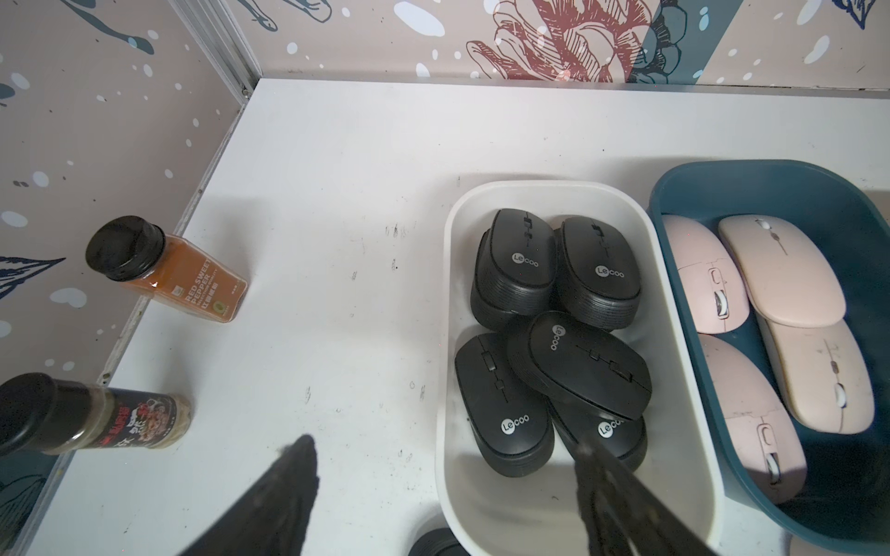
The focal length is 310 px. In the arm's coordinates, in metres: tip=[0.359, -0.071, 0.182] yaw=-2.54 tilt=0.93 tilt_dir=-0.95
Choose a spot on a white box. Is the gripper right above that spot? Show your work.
White box: at (448, 289)
Where the gripper would land: (447, 443)
Error right in the picture ~ 0.002 m
Error up in the picture ~ 0.095 m
Picture right, in the arm's axes = (cos(yaw), sin(yaw)) = (cos(-2.54), sin(-2.54)) = (-0.824, -0.566)
Picture up, in the arm's axes = (-sin(yaw), cos(yaw)) = (0.566, -0.824)
Move = error right * picture right + error up * picture up = 0.002 * (-0.824, -0.566) + 0.095 * (0.566, -0.824) = (0.052, -0.079) m
Target = tip + move = (0.359, -0.071) + (0.052, -0.079) = (0.411, -0.150) m
Distance to move = sqrt(0.052**2 + (-0.079)**2) = 0.095 m
Lined up (within 0.02 m)? 0.095 >= 0.02, so no
